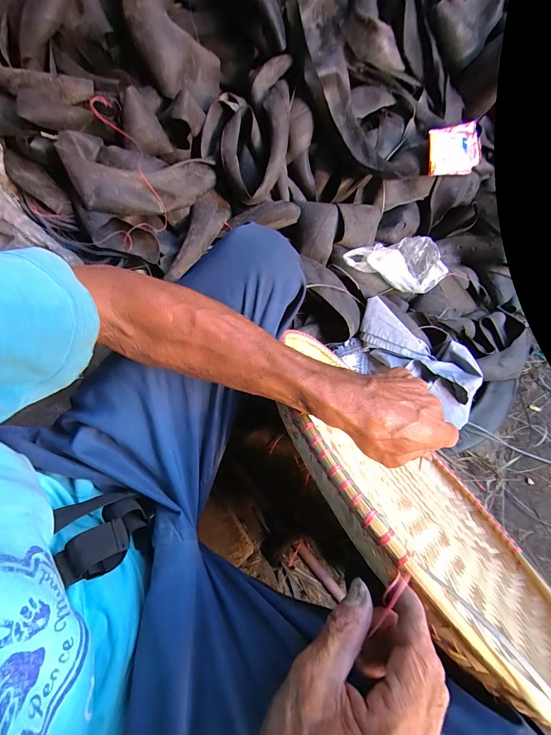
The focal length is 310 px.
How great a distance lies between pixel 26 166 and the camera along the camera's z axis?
2.150 ft

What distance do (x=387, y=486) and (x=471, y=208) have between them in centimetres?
70.2

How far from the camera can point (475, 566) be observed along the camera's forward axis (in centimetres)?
49.0

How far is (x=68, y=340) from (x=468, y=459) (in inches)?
31.73

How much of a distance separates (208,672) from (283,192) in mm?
867

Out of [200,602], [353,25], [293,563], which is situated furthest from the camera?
[353,25]

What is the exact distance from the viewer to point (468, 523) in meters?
0.613

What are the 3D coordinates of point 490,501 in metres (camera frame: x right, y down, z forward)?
(0.465, 0.290, 0.679)

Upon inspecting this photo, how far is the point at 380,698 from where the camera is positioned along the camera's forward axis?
17.7 cm

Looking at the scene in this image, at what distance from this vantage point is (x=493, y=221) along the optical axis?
0.810 metres

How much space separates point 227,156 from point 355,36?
0.420 metres

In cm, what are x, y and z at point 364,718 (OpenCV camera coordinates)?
(4.9, 19.2, 17.2)

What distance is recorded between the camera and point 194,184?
2.375ft

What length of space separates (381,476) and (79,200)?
0.752m

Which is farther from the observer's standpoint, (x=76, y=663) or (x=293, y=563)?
(x=293, y=563)

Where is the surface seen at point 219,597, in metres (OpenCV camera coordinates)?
(-0.056, 0.230, 0.314)

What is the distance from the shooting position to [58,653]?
0.744ft

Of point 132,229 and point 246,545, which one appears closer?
point 246,545

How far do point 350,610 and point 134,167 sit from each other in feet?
2.619

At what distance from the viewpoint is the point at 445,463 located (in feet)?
2.276

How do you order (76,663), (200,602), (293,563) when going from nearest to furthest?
1. (76,663)
2. (200,602)
3. (293,563)

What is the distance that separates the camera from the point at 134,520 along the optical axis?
324 millimetres

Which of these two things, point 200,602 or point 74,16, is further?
point 74,16
